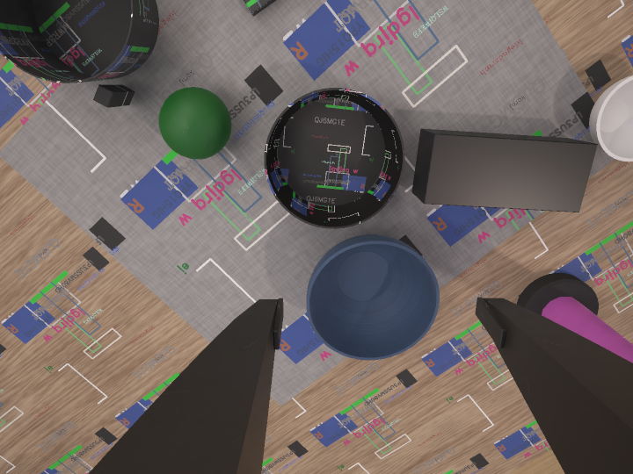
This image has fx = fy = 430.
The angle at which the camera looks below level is 71°.
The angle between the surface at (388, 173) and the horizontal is 76°.
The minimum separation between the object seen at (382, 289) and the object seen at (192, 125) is 14.5 centimeters.
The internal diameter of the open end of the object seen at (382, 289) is 12.9 centimeters.
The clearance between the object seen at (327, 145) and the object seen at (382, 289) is 1.4 centimeters.
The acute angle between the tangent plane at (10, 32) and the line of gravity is 3°.
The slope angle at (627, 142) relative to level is 55°.
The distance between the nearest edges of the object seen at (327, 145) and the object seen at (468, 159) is 2.5 centimeters.
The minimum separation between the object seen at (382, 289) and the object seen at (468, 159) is 4.3 centimeters.
